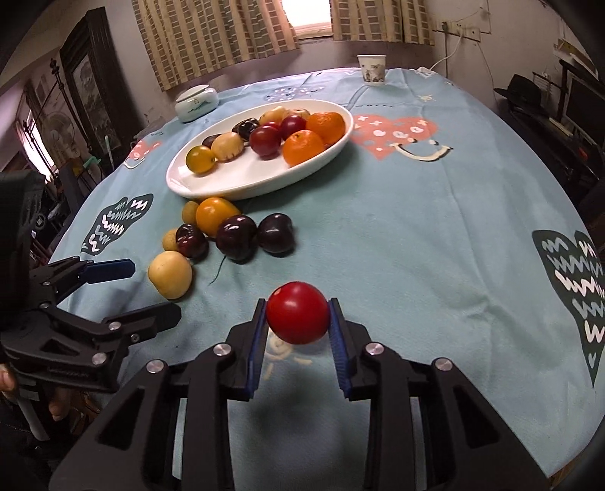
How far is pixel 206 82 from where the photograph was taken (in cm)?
105.3

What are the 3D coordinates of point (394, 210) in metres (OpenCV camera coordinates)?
(0.081, -0.030, 0.185)

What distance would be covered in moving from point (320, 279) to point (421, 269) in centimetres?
7.2

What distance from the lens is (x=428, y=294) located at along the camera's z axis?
13.2 cm

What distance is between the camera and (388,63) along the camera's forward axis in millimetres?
824

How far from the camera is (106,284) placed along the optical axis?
0.662ft

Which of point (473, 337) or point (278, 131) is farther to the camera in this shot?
point (278, 131)

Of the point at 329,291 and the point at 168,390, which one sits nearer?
the point at 168,390

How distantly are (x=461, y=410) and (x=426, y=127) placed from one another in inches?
13.34

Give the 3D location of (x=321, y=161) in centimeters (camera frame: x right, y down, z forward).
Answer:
(2.1, -8.0, 20.7)

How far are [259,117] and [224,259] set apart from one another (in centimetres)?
28.0

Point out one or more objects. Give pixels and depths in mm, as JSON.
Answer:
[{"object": "red fruit", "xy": [298, 312], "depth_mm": 102}]

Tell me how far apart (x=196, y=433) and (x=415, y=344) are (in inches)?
4.73

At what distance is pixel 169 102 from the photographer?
1166 millimetres

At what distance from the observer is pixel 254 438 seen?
95mm

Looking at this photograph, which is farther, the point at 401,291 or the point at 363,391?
the point at 401,291

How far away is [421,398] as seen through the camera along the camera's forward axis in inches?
2.46

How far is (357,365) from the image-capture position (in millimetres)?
71
